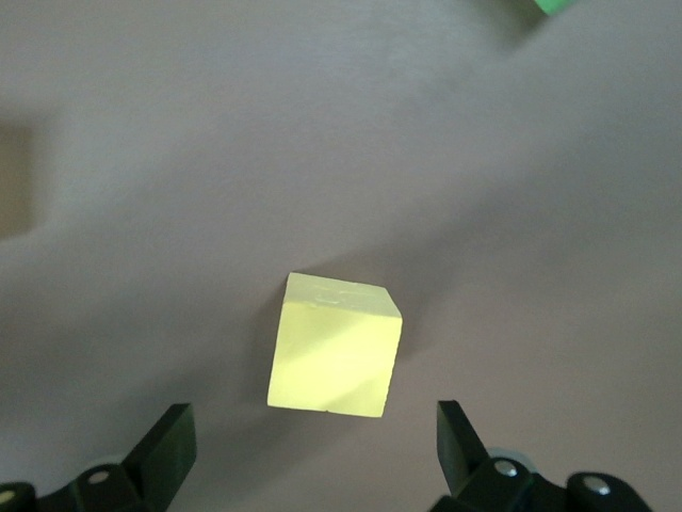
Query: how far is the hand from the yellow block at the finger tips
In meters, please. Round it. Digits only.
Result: 0.05
